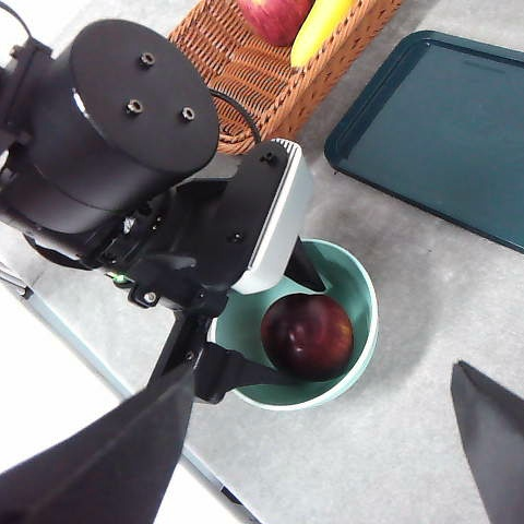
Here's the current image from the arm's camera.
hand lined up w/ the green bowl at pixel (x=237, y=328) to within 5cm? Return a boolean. False
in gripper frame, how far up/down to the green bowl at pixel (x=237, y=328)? Shift 102mm down.
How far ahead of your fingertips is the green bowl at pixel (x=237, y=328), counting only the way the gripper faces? 209mm ahead.
